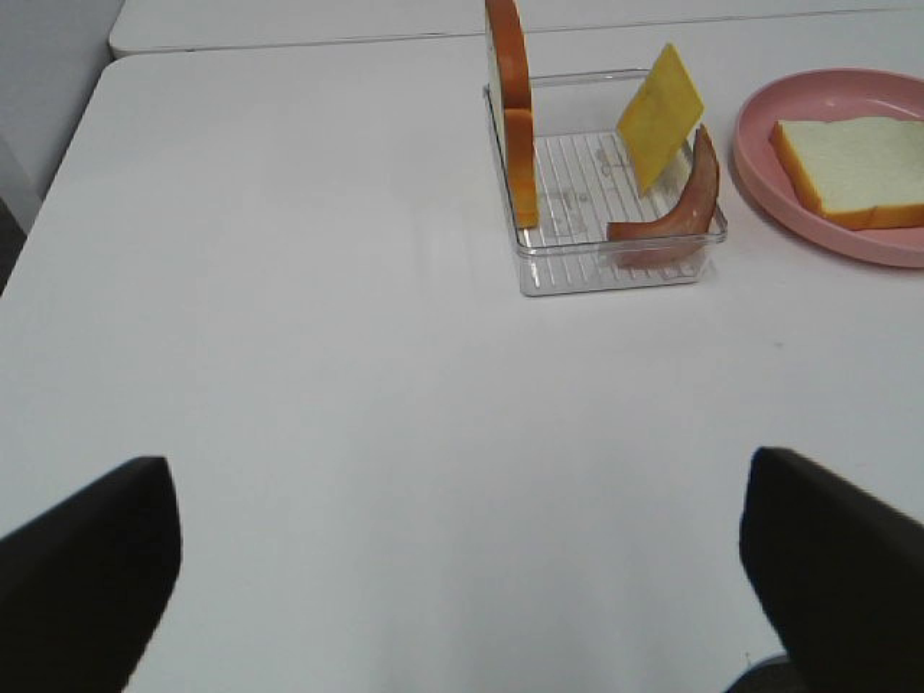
Input: How far laterally do the gripper fingers have to travel to be aligned with the tray seen at (566,256)?
Output: Roughly 2.8 inches right for the tray seen at (566,256).
Input: Along the gripper's pointing direction, how far is the fingertip plane from the tray seen at (566,256)?
Output: Still 12.8 inches.
